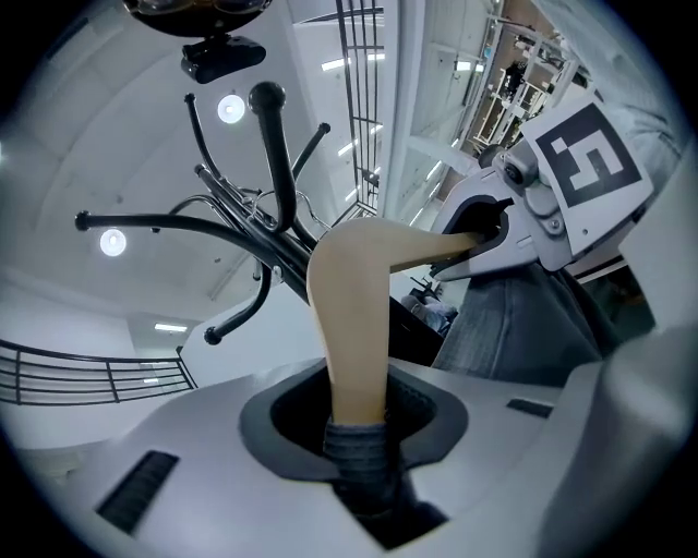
[request] Say the depth of the surface at 337,304. I need it in cm.
[reply] Somewhere near 9.6 cm.
[request] So how far away from us is the surface at 304,219 in this picture in cm?
[reply] Looks like 555.1 cm.
[request] Looking at this photo, what's the depth of the surface at 365,415 in cm?
[reply] I'd estimate 8.2 cm.
[request] how about the surface at 365,350, is it farther than 20 cm from the camera
[reply] No.
[request] Check which of the surface at 425,147 and the surface at 260,145 is farther from the camera.
[reply] The surface at 260,145 is further.
[request] At what distance from the camera does the surface at 349,328 appear in cm?
[reply] Roughly 9.4 cm from the viewpoint.
